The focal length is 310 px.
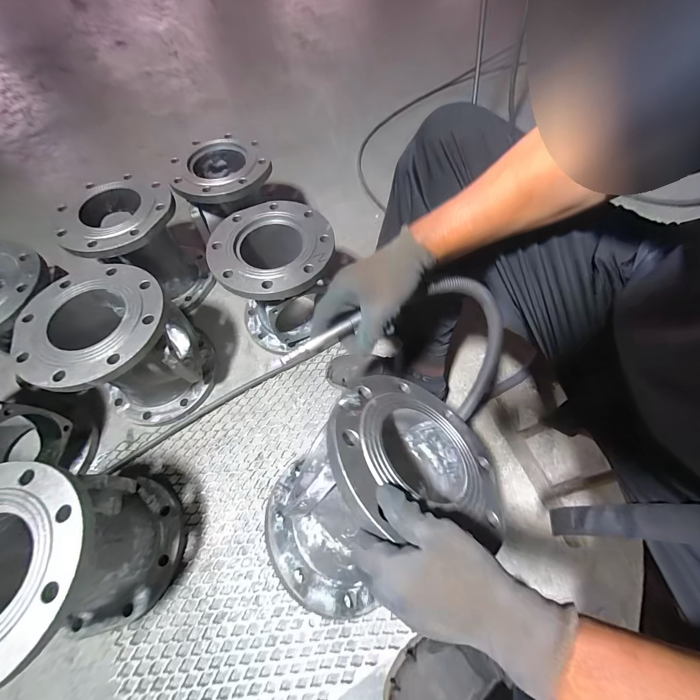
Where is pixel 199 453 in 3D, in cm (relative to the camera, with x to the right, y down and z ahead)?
(-32.0, 22.0, 65.3)

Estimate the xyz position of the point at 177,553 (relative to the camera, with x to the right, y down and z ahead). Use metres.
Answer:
(-0.311, 0.367, 0.554)

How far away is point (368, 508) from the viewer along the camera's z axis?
0.293 m

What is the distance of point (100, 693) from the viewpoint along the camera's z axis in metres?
0.486

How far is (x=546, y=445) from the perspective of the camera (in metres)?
0.630

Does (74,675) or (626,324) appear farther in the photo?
(74,675)

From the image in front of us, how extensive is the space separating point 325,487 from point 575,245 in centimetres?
41.2

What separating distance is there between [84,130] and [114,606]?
1.799m

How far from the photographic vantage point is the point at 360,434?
0.351 m

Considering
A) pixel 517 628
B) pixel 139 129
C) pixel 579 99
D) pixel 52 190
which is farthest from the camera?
pixel 139 129

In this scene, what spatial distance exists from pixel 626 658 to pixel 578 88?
43.2 centimetres

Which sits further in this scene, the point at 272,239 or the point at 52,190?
the point at 52,190

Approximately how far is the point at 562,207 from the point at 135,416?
0.826 metres

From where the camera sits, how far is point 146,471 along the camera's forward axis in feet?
2.087

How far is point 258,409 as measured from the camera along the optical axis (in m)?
0.698

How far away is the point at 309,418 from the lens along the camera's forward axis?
0.680 m

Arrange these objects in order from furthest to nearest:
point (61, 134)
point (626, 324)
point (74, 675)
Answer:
point (61, 134), point (74, 675), point (626, 324)

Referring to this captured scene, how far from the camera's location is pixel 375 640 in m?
0.504

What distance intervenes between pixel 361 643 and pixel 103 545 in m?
0.431

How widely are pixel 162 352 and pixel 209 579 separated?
0.417 m

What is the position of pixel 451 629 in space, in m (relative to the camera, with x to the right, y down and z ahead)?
(0.076, 0.209, 0.229)

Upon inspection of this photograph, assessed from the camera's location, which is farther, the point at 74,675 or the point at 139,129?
the point at 139,129

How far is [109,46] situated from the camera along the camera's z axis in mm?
1777
